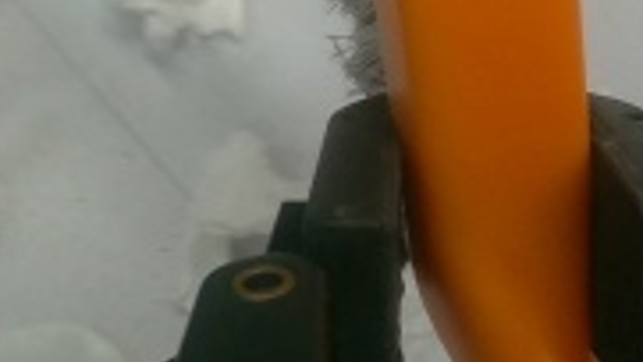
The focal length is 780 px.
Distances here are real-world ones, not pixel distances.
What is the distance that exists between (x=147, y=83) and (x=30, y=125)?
3.7 centimetres

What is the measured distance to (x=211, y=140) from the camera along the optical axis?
24.1cm

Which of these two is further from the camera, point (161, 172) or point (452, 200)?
point (161, 172)

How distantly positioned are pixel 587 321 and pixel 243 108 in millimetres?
169

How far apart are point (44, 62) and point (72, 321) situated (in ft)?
0.286

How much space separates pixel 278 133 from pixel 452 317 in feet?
0.500

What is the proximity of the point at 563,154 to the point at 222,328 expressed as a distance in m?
0.042

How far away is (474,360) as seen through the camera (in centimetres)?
9.2

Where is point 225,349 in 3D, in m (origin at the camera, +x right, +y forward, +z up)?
(-0.007, 0.064, -0.013)

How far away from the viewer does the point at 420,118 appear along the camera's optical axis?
0.286 ft

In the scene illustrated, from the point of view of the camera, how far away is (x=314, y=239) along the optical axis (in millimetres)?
76

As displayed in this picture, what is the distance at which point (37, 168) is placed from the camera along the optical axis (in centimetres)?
24.3

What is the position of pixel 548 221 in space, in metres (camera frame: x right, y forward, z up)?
(0.026, 0.086, -0.005)

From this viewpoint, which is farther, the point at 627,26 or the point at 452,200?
the point at 627,26

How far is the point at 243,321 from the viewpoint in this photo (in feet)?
0.222

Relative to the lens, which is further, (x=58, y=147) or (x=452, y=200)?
(x=58, y=147)

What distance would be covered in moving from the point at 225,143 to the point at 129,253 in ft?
0.135

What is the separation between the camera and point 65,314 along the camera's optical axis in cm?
22.4

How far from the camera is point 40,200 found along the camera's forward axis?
238mm

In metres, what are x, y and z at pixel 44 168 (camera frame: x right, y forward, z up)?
(-0.081, 0.243, 0.004)

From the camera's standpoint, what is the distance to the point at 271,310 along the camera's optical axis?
0.069 meters
